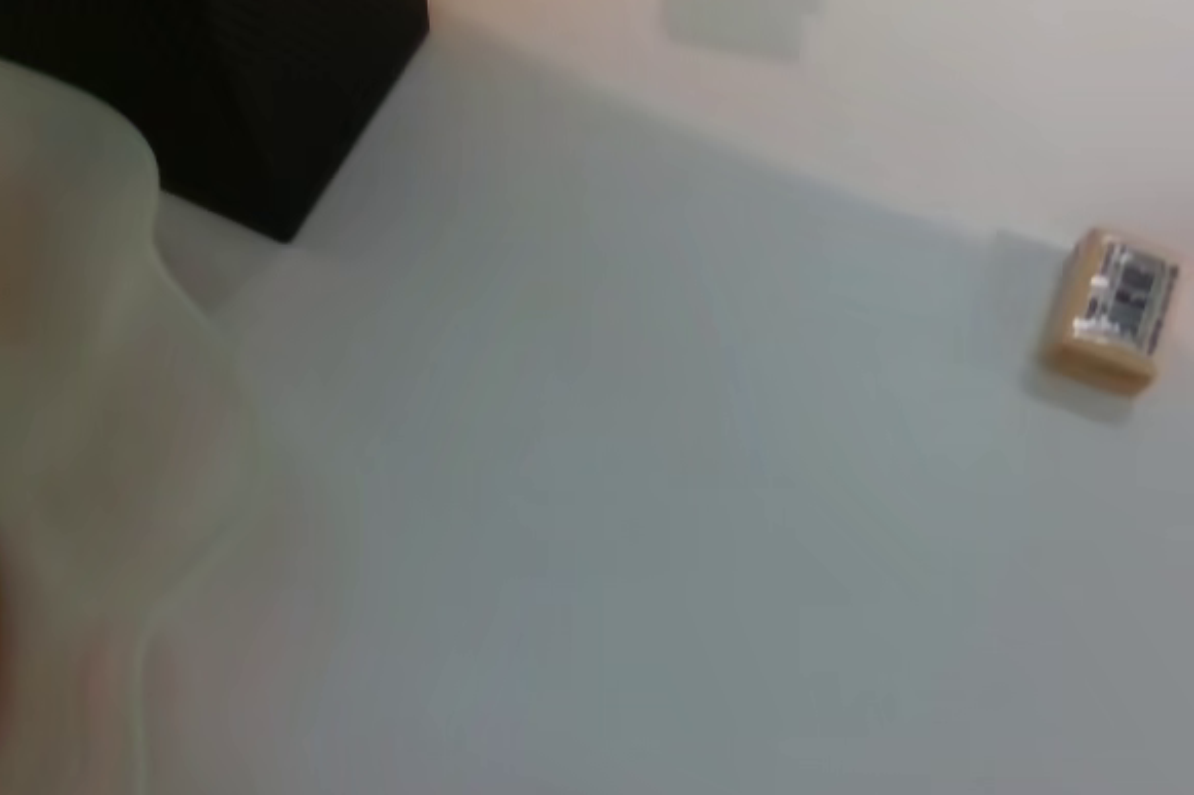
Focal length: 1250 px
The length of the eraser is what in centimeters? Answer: 3.5 centimeters.
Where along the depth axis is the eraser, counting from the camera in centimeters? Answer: 27.8 centimeters.
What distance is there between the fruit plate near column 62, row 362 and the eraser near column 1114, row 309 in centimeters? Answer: 23.0 centimeters.
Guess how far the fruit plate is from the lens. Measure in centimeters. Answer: 27.3 centimeters.
